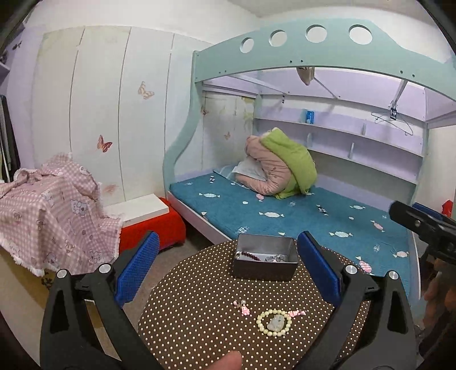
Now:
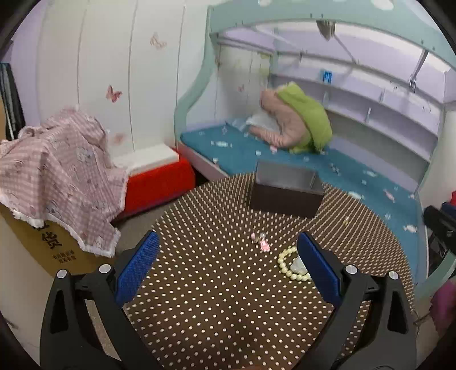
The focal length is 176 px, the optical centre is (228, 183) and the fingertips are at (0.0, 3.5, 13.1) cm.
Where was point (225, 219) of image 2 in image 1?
[210, 287]
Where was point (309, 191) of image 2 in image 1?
[286, 260]
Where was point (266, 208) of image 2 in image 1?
[247, 276]
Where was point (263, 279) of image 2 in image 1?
[244, 336]
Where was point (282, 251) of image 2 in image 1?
[260, 313]
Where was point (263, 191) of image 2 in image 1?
[243, 263]
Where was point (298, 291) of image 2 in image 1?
[274, 344]
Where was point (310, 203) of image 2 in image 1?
[287, 271]
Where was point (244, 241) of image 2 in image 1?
[228, 307]
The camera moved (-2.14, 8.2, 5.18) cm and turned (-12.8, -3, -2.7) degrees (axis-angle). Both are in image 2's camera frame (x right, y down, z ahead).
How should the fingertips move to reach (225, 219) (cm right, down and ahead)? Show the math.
Same point in image 1: (210, 287)
Lens distortion: too large to triangulate
Estimated depth ≈ 33.0 cm
Right of the camera ≈ -0.6 cm
Down from the camera ≈ 6.9 cm
From the fingertips = (right, down, depth) − fingertips = (-0.6, 6.9, 33.0) − (0.0, 3.5, 13.1) = (-0.6, 3.4, 19.9) cm
Between the fingers? no
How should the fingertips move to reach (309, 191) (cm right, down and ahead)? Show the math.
Same point in image 1: (286, 260)
Lens distortion: too large to triangulate
Estimated depth ≈ 30.3 cm
Right of the camera ≈ 15.3 cm
Down from the camera ≈ 1.6 cm
From the fingertips = (right, down, depth) − fingertips = (15.3, 1.6, 30.3) − (0.0, 3.5, 13.1) = (15.3, -1.9, 17.2) cm
Between the fingers? no
